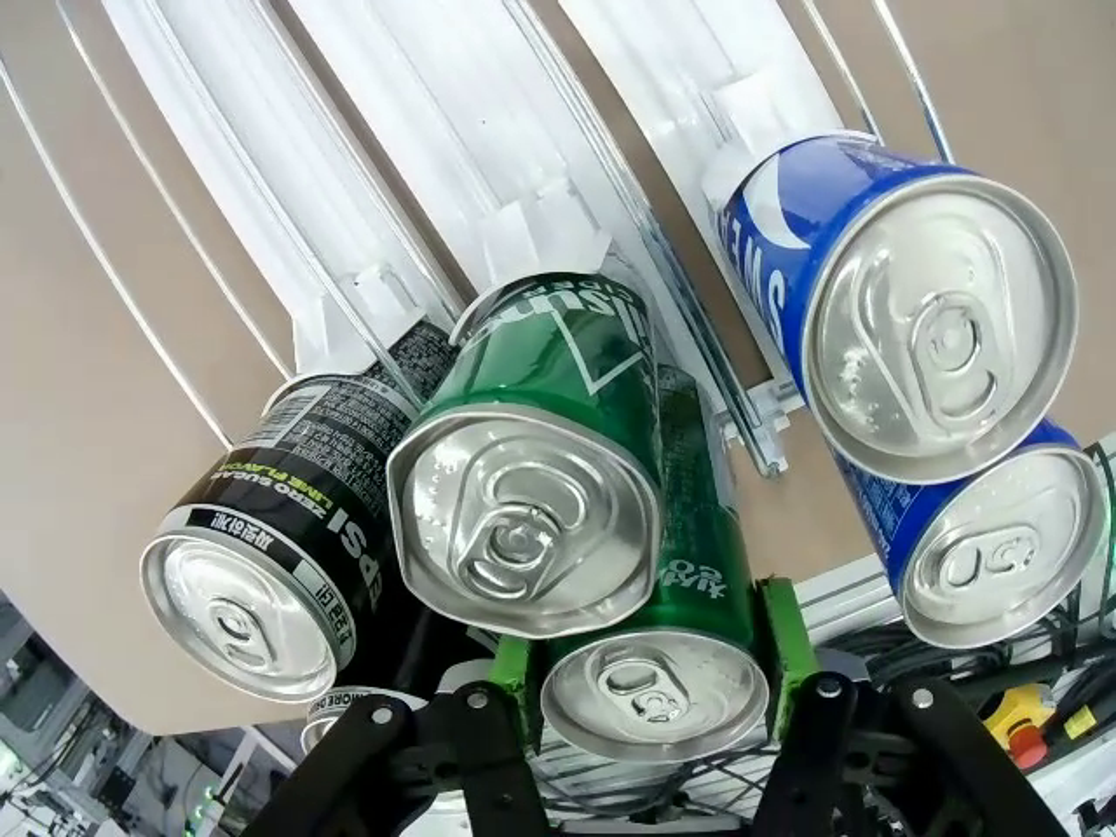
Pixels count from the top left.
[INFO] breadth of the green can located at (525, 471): 4.6 cm.
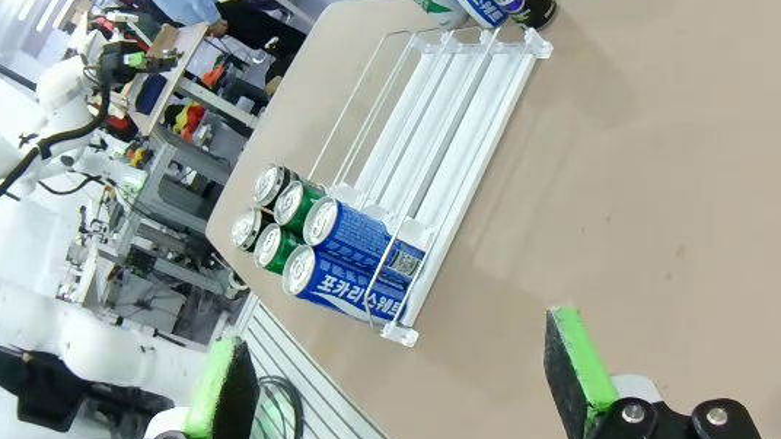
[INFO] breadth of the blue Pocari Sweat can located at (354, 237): 5.1 cm.
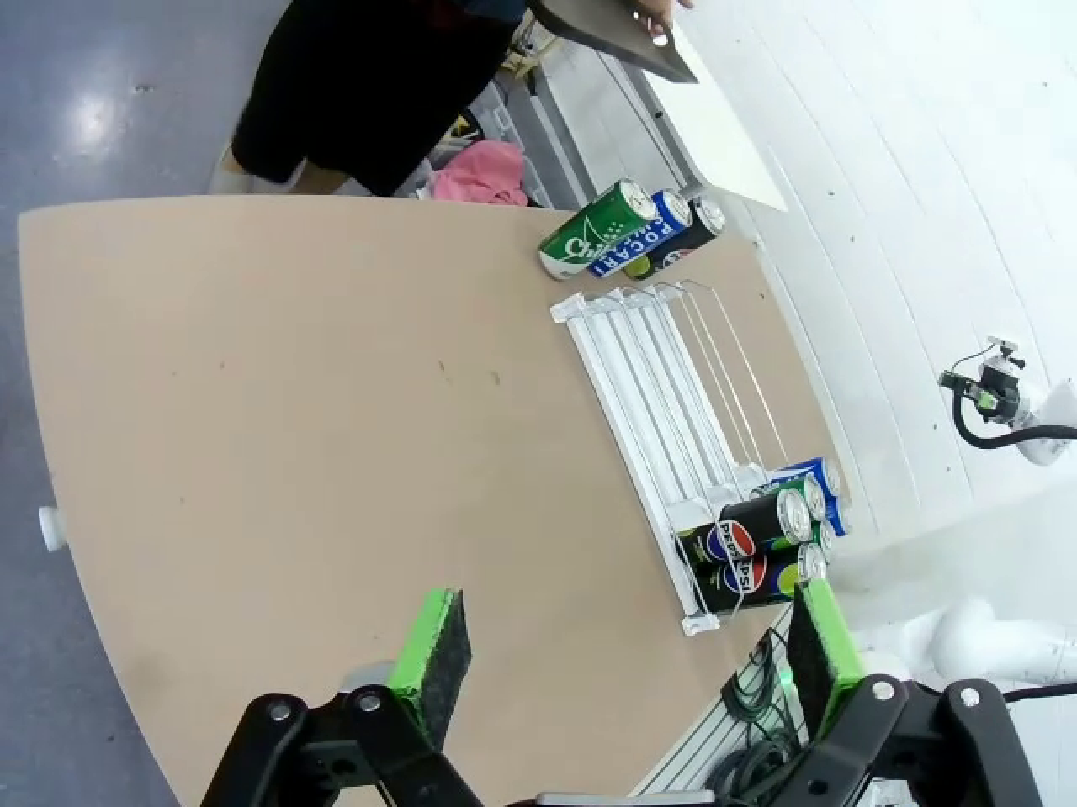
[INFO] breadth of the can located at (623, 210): 4.5 cm.
